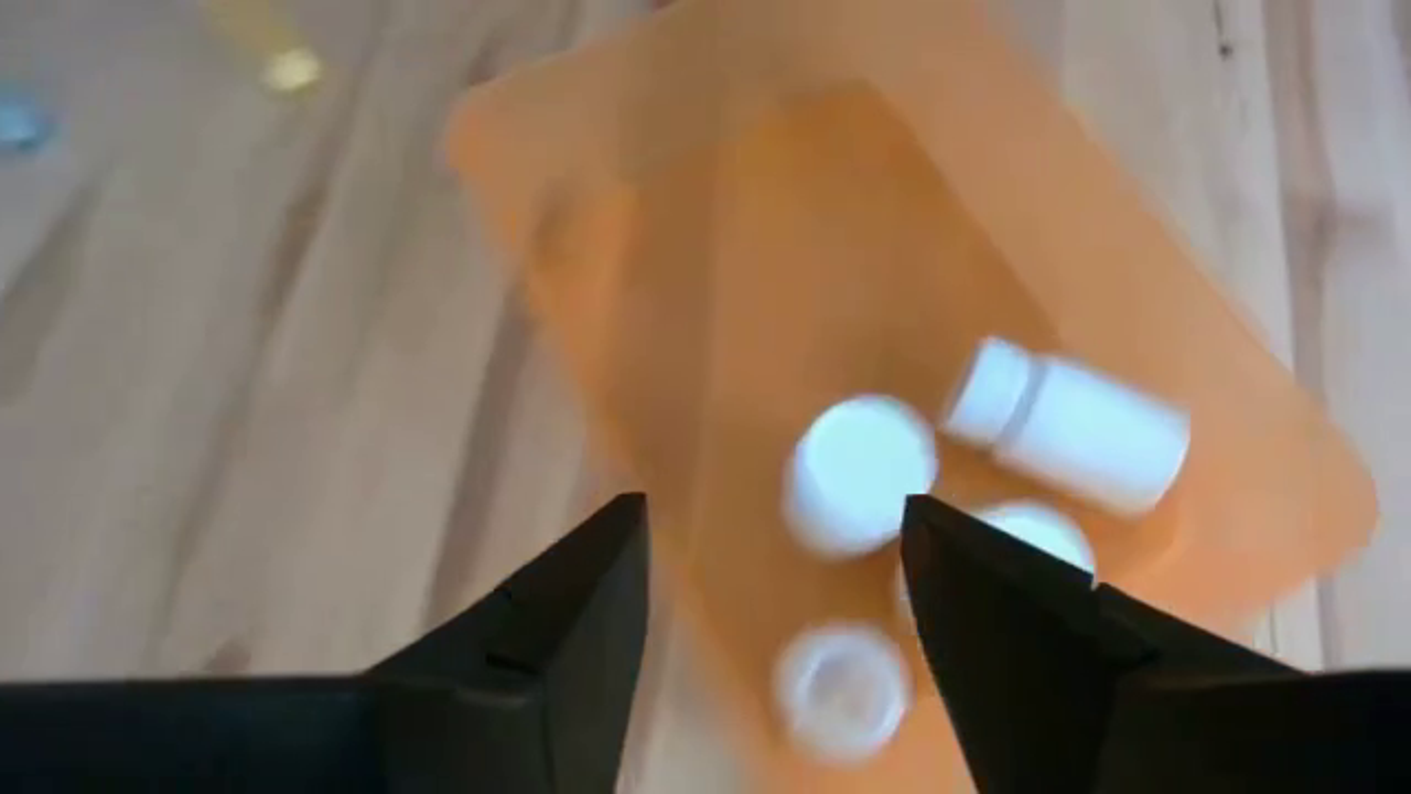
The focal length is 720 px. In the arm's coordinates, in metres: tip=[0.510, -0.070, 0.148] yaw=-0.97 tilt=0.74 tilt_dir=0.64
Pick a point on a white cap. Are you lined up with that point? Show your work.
White cap: pixel (841, 673)
Where the gripper would land if lowered vertically: (764, 611)
Error right in the picture ~ 0.019 m
Error up in the picture ~ -0.022 m
Picture right, in the arm's axes = (cos(yaw), sin(yaw)) = (cos(-0.97), sin(-0.97)) = (0.565, -0.825)
Picture up, in the arm's axes = (-sin(yaw), cos(yaw)) = (0.825, 0.565)
Move = error right * picture right + error up * picture up = 0.019 * (0.565, -0.825) + (-0.022) * (0.825, 0.565) = (-0.007, -0.028) m
New position = tip + move = (0.510, -0.070) + (-0.007, -0.028) = (0.503, -0.098) m
Length of the move = sqrt((-0.007)**2 + (-0.028)**2) = 0.029 m
Lined up (within 0.02 m)? 0.029 >= 0.02, so no
